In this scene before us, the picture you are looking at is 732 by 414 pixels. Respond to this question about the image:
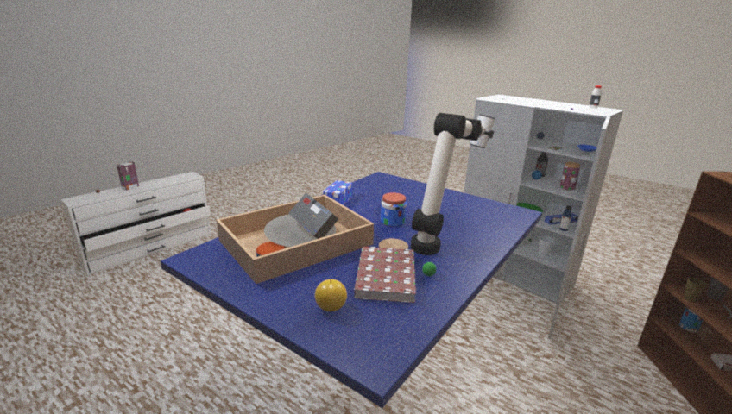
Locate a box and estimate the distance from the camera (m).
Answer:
(339, 191), 1.561 m

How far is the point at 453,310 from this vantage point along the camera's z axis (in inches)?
39.61

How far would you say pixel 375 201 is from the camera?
5.415ft

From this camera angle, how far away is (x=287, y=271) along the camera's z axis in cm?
113.7

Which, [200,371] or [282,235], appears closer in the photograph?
[282,235]

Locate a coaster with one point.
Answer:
(394, 244)

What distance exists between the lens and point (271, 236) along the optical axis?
125.2 centimetres

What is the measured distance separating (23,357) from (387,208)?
1.88 meters

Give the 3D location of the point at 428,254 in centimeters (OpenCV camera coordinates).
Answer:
(19.4, 14.6, 124.9)

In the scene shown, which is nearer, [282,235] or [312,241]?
[312,241]

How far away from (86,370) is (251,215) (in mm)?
1235

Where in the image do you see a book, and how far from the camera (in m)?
(386, 275), 1.092 m

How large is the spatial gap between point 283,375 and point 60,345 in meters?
1.12

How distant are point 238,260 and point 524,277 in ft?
6.68

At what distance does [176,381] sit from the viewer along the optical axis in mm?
1778

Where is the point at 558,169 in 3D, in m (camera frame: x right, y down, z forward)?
(1.167, -0.227, 2.436)

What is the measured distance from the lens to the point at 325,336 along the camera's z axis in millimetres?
905

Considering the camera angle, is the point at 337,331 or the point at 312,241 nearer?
the point at 337,331

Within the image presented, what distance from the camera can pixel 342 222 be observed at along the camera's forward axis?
1.42 m

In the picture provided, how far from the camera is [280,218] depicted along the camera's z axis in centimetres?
136.1
